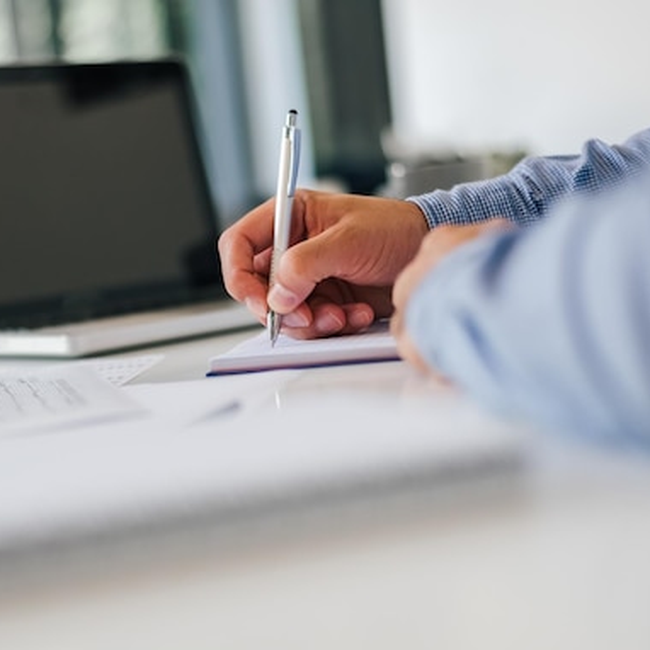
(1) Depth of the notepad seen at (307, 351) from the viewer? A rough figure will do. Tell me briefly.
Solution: The depth is 112 cm.
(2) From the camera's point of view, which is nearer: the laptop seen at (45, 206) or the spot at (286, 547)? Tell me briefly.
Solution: The spot at (286, 547) is nearer.
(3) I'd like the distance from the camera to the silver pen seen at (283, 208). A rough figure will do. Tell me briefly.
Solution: About 122 cm.
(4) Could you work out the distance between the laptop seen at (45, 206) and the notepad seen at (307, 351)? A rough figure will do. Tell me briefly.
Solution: Around 52 cm, point to point.
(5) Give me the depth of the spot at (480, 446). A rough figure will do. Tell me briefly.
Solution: The camera is 82 cm from the spot at (480, 446).
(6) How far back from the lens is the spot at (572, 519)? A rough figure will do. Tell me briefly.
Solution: 79 cm from the camera.
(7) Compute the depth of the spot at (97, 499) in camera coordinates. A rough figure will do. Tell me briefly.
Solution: The camera is 79 cm from the spot at (97, 499).
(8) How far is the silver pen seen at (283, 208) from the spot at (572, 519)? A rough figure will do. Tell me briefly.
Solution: ~47 cm
